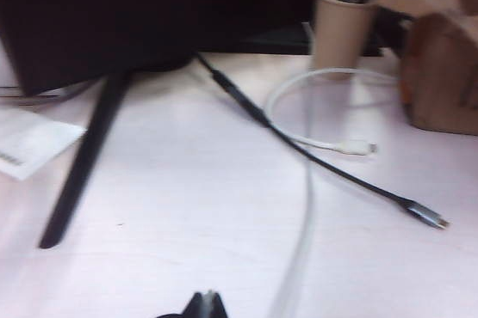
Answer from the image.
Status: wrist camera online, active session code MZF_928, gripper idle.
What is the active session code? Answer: MZF_928
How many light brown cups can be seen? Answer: There is one light brown cup.
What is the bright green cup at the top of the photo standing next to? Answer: The cup is not bright green but light brown, and it stands near the cables and the brown object on the right.
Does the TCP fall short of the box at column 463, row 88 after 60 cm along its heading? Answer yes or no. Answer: no
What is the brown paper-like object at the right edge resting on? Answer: It is resting on the pale tabletop.
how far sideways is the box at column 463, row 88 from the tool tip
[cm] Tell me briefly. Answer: Looks like 20.3 cm right.
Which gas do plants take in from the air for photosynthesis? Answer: Plants take in carbon dioxide for photosynthesis.
